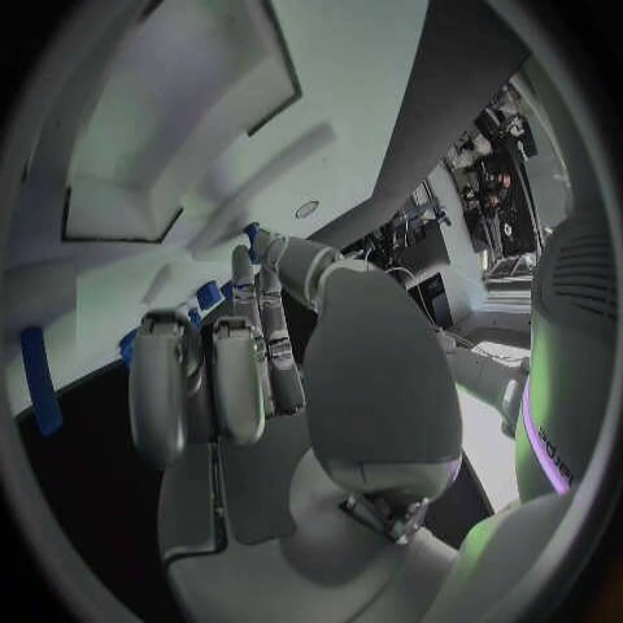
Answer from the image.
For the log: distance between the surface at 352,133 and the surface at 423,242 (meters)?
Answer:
1.513 m.
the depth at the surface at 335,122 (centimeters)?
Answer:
7.1 cm.
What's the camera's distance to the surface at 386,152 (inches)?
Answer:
4.8 in.
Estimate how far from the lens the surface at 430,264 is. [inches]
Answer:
47.5 in.
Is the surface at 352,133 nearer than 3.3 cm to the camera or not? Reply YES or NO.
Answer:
NO.
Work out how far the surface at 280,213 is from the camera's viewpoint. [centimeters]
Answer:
12.6 cm.
